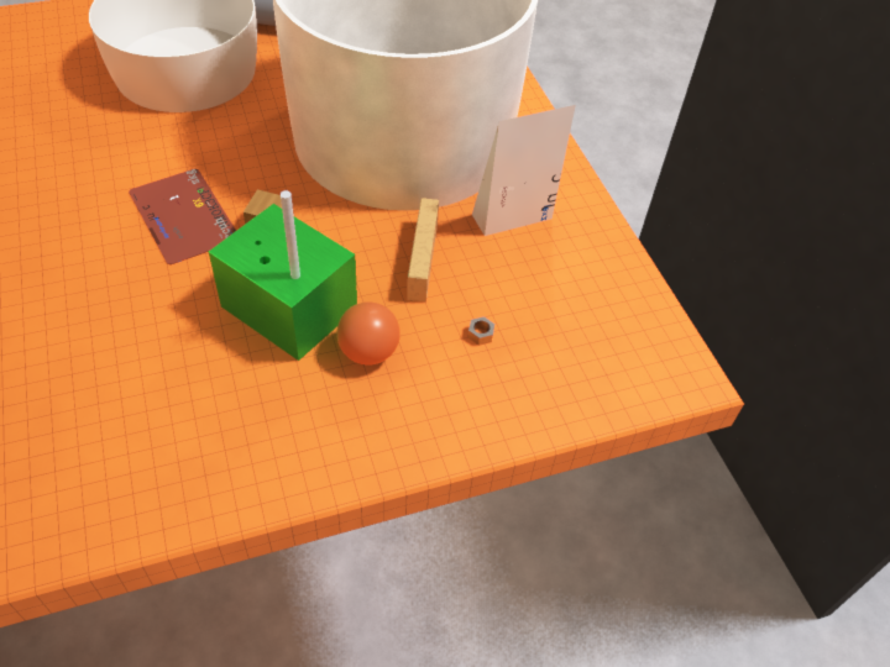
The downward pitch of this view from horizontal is 52 degrees.
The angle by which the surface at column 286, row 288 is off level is 0 degrees.
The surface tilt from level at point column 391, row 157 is 88 degrees.
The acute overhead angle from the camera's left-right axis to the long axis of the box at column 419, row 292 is 84 degrees.
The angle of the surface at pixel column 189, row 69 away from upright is 3 degrees.
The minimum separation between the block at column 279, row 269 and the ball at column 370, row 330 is 1 centimeter.
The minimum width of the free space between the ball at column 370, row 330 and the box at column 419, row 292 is 3 centimeters.
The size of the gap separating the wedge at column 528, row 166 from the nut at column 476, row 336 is 8 centimeters.
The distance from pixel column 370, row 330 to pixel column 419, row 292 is 7 centimeters.
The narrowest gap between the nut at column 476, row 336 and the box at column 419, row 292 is 4 centimeters.
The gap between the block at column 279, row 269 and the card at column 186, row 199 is 4 centimeters.
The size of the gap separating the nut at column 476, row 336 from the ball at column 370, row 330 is 5 centimeters.
